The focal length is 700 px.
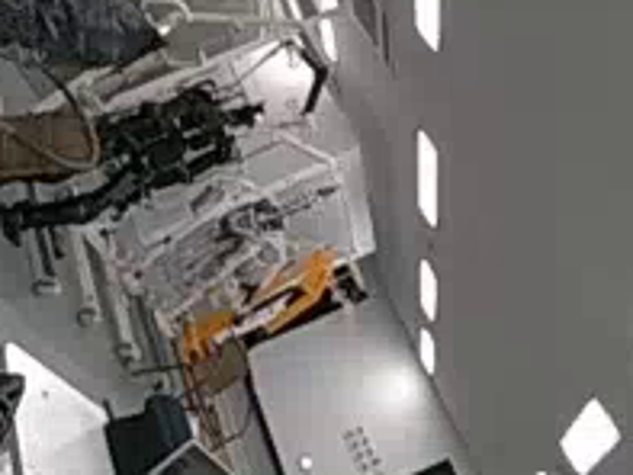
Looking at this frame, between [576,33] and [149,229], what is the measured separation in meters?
3.364

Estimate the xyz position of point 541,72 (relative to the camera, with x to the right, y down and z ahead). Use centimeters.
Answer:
(113.3, -84.4, 356.1)

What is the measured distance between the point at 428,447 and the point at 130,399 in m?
5.515

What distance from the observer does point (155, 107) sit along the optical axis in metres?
3.171

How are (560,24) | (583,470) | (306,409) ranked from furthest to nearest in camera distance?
(306,409) → (583,470) → (560,24)

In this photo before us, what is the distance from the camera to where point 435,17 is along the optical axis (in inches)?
177.76

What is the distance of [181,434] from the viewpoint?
1.382 m

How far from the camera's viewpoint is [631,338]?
3938 mm

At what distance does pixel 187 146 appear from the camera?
3.206m

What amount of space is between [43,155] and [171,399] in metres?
1.103

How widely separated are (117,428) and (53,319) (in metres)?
2.296

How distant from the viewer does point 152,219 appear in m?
5.265

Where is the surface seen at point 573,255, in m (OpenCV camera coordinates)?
(1.469, 0.094, 4.133)

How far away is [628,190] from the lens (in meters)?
3.305

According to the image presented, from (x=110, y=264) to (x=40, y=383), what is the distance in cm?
380.9

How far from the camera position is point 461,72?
177.60 inches

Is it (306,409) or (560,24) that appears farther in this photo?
(306,409)

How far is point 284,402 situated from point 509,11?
252.84 inches

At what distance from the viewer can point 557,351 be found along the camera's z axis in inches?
199.59

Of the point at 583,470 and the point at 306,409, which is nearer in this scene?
the point at 583,470

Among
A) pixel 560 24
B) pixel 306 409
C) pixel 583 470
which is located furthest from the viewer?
pixel 306 409

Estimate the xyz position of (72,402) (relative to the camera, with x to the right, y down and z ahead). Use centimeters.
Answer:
(-45.1, 30.4, 128.0)
